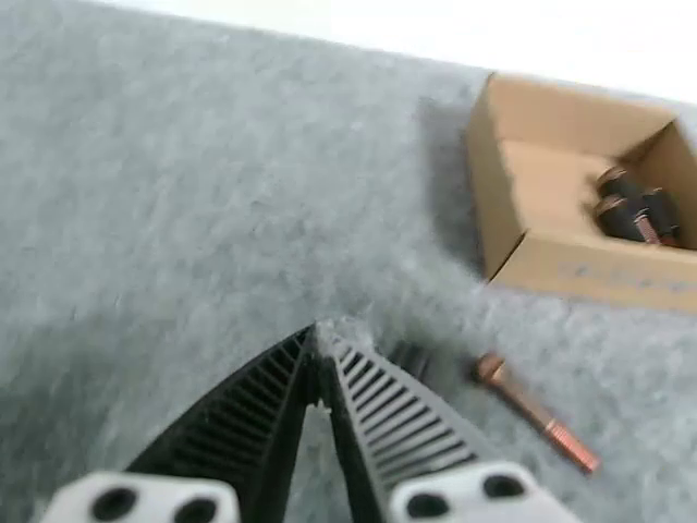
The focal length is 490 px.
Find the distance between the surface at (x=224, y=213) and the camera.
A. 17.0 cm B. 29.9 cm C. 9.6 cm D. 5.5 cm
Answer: B
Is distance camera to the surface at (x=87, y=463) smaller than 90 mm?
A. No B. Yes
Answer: A
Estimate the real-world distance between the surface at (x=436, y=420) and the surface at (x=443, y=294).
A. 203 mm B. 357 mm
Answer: A
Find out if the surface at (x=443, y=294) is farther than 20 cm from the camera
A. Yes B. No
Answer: A
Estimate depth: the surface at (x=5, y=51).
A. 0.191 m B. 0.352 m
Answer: B
